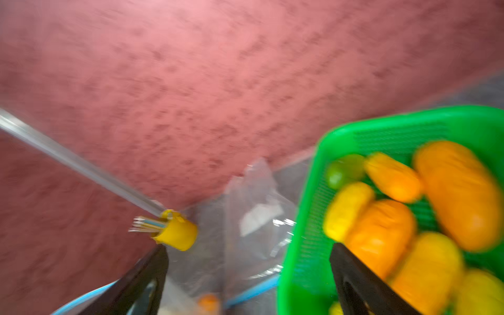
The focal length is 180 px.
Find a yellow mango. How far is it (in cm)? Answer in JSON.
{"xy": [354, 197], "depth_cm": 32.1}
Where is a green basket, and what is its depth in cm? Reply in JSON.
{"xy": [370, 134], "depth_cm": 36.1}
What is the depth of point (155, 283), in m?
0.08
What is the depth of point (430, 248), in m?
0.23
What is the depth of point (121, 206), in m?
0.73
